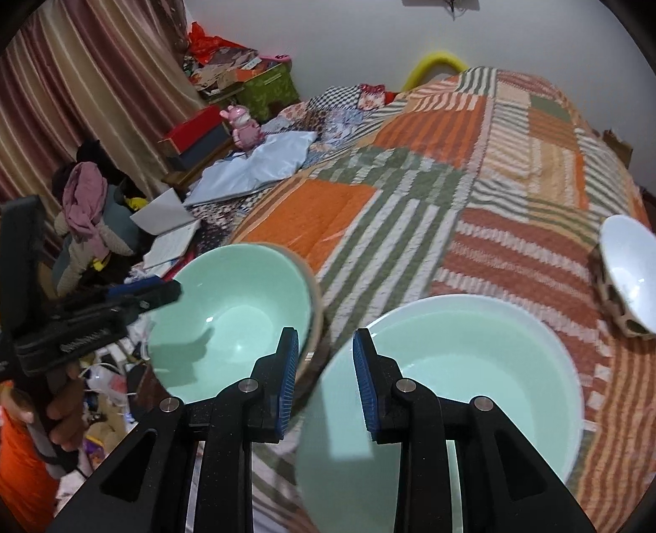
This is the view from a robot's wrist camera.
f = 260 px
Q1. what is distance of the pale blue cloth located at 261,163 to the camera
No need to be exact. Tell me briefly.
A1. About 72 cm from the camera.

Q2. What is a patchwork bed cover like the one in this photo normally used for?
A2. It is normally used to cover a bed and keep people warm.

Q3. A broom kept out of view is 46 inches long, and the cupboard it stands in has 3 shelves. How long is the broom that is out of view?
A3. 46 inches

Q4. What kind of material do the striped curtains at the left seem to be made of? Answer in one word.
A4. Fabric

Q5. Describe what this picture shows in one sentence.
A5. Black gripper jaws with blue tips reach toward mint-green dishes on a patchwork-covered bed in a cluttered room.

